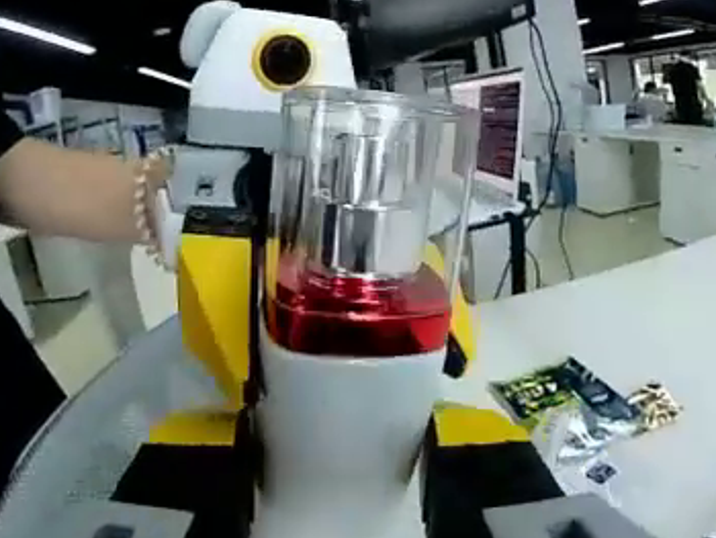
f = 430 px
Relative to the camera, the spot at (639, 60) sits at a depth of 4307 millimeters.
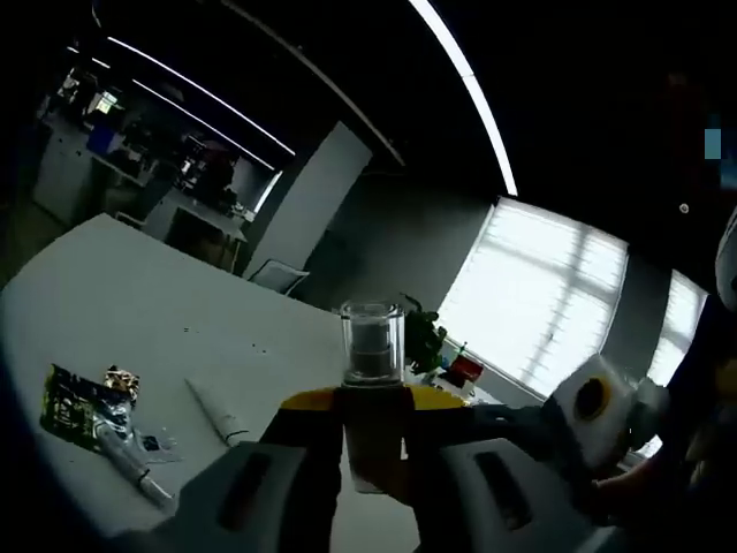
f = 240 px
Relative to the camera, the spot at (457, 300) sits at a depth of 2579 millimeters.
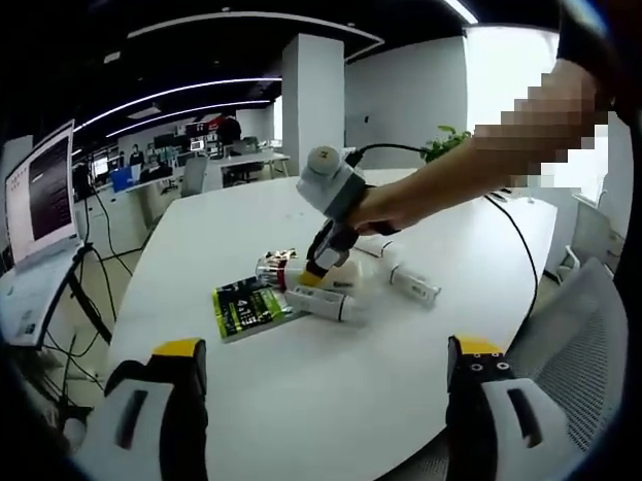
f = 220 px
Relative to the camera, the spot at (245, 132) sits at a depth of 5336 millimeters.
